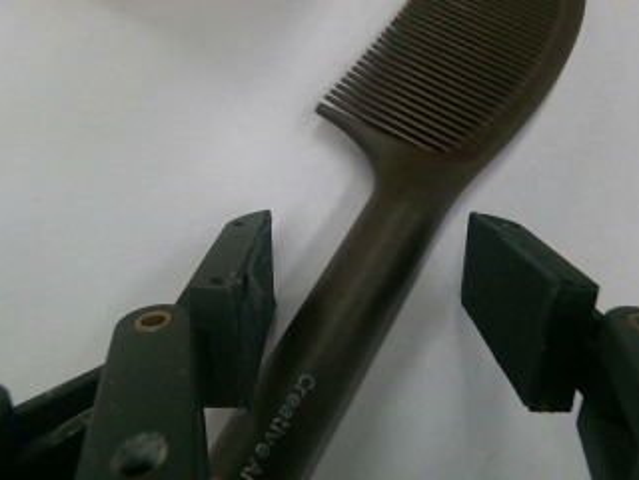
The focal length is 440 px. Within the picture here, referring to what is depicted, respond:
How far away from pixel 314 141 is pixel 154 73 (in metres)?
0.052

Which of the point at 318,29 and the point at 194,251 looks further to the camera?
the point at 318,29

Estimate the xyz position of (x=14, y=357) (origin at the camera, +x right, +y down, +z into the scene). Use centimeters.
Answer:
(-7.5, 2.9, 10.7)

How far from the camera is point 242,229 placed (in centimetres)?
8.9

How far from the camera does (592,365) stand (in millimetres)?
66

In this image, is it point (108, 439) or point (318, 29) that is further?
point (318, 29)

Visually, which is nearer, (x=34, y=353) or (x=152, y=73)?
(x=34, y=353)

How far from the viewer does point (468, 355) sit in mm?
113

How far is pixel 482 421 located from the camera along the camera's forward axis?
4.29 inches

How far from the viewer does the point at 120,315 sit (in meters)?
0.111

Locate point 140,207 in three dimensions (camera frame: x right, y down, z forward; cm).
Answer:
(-4.9, -0.9, 11.9)

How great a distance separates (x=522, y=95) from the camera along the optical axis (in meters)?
0.131

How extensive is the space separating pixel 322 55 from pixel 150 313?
101 millimetres

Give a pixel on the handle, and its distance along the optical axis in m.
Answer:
(352, 301), 0.091 m

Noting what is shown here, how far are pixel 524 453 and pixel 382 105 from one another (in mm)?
98

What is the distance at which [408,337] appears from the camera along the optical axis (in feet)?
0.374

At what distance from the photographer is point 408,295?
0.384ft

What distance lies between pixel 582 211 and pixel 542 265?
7.1 centimetres
